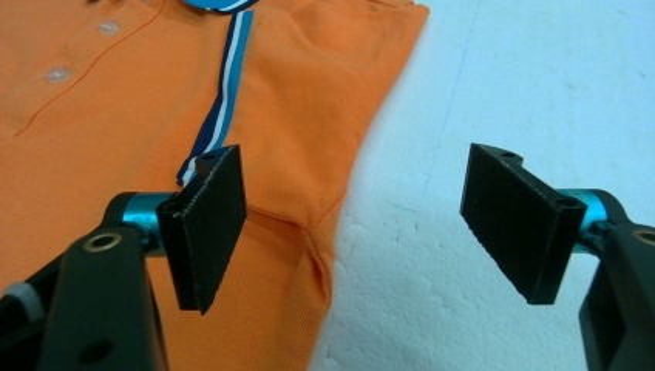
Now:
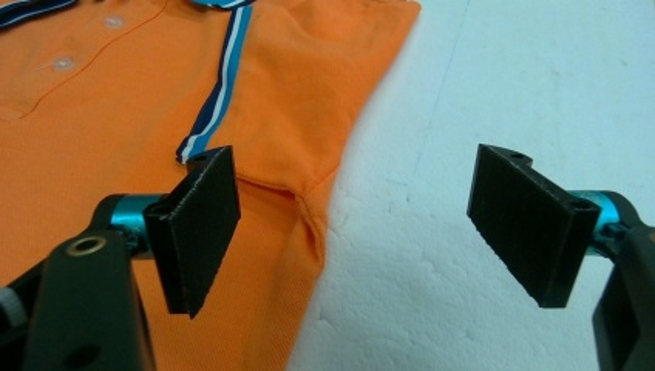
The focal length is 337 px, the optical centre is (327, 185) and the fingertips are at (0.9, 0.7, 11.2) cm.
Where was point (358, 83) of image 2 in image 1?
[364, 100]
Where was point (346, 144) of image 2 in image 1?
[353, 169]
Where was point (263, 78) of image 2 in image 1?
[265, 93]
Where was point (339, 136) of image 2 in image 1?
[345, 161]
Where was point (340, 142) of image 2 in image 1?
[346, 168]
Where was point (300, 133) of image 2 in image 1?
[305, 158]
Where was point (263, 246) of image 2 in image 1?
[268, 278]
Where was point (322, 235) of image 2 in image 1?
[328, 271]
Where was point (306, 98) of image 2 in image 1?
[311, 117]
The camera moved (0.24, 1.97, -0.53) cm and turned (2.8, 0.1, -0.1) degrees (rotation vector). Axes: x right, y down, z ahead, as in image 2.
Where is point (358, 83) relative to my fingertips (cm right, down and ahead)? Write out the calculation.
In image 1: (364, 100)
Lens distortion: small
With the camera's turn undone = (364, 100) rotated by (-2.8, -0.1, 0.1) degrees = (363, 117)
Parallax in y = 117 - 83 = 34 px
Pixels from centre = 117 - 185 = -68 px
Depth = (focal length * move down - pixels from centre * move ahead) / parallax = (337 * 1.97 - (-68) * (-0.53)) / 34 = (663.89 - 36.04) / 34 = 627.85 / 34 = 18.5 cm
Right of the camera = (x - centre x) * depth / focal length = (358 - 327) * 18.5 / 337 = 1.7 cm
Down from the camera = (y - centre y) * depth / focal length = (83 - 185) * 18.5 / 337 = -5.6 cm
From the fingertips = (right, down, depth) - fingertips = (1.7, -5.6, 18.5) - (0.9, 0.7, 11.2) = (0.8, -6.3, 7.3) cm
Is that point where the fingertips would close? no
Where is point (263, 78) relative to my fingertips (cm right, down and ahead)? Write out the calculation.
In image 1: (265, 93)
Lens distortion: small
With the camera's turn undone = (265, 93) rotated by (-2.8, -0.1, 0.1) degrees = (265, 110)
Parallax in y = 110 - 78 = 32 px
Pixels from centre = 110 - 185 = -75 px
Depth = (focal length * move down - pixels from centre * move ahead) / parallax = (337 * 1.97 - (-75) * (-0.53)) / 32 = (663.89 - 39.75) / 32 = 624.14 / 32 = 19.5 cm
Right of the camera = (x - centre x) * depth / focal length = (263 - 327) * 19.5 / 337 = -3.7 cm
Down from the camera = (y - centre y) * depth / focal length = (78 - 185) * 19.5 / 337 = -6.2 cm
From the fingertips = (right, down, depth) - fingertips = (-3.7, -6.2, 19.5) - (0.9, 0.7, 11.2) = (-4.6, -6.9, 8.3) cm
Is that point where the fingertips would close? no
